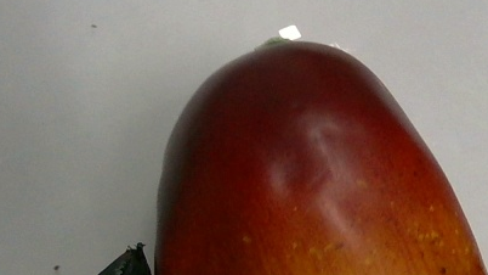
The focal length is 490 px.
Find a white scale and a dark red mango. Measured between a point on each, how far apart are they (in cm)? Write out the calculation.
White scale: pixel (46, 23), depth ~ 15.9 cm
Dark red mango: pixel (336, 256), depth ~ 7.2 cm
Offset across the image ~ 10.5 cm
Depth offset = 15.9 - 7.2 = 8.7 cm
Total distance = sqrt(offset across the image**2 + depth offset**2) = sqrt(10.5**2 + 8.7**2) = 13.6 cm
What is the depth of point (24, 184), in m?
0.14
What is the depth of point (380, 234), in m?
0.07
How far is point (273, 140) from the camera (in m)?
0.08
